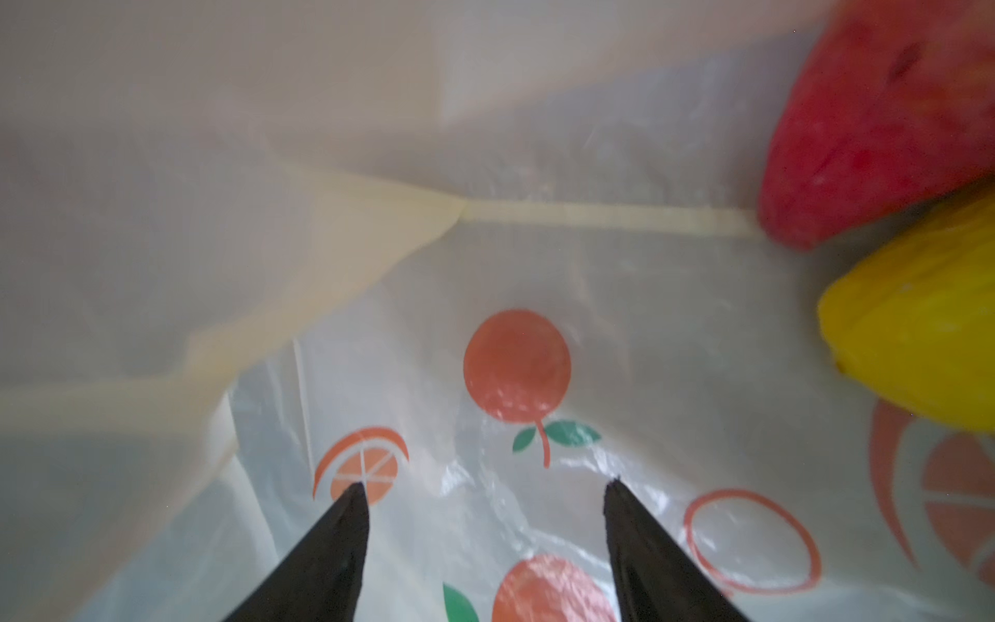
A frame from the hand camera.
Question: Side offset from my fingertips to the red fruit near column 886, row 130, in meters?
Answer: right 0.090 m

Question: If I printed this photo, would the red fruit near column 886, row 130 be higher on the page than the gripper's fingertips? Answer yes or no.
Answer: yes

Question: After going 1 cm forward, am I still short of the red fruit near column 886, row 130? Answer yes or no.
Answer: yes

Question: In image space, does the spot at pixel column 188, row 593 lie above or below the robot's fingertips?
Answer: below

